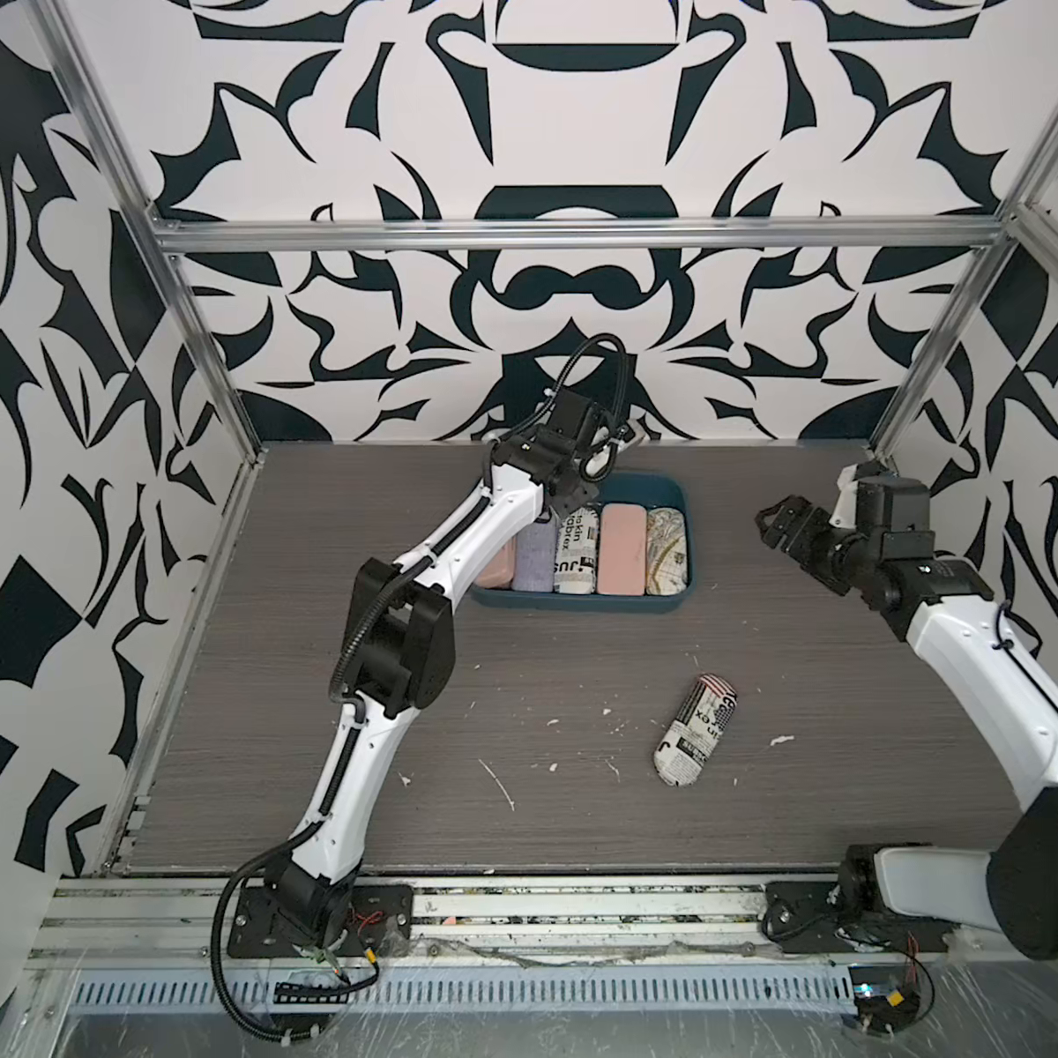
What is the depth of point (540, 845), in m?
0.813
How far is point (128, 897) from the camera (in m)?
0.785
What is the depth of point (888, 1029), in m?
0.698
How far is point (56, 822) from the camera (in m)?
0.775
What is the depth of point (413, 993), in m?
0.715
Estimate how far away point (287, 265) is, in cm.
99.6
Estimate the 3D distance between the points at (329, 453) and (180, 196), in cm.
47.3
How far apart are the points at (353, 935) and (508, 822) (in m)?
0.207
